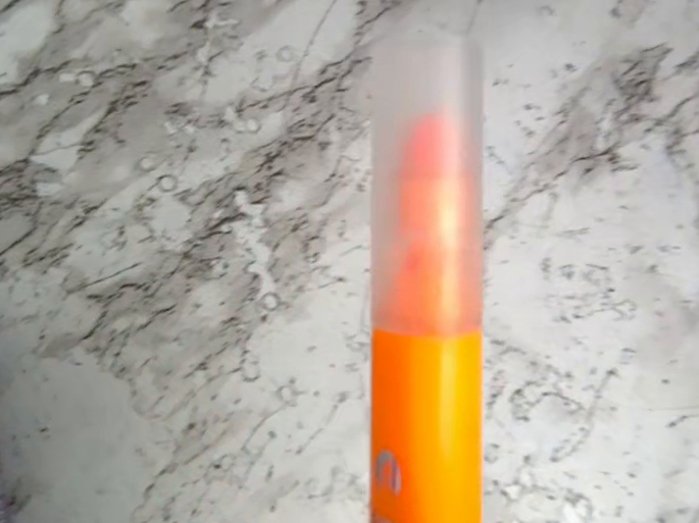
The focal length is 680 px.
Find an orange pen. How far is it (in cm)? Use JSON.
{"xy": [438, 490], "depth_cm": 8.5}
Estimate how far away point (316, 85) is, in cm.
24.1
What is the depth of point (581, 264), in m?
0.253
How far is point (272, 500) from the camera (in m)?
0.192
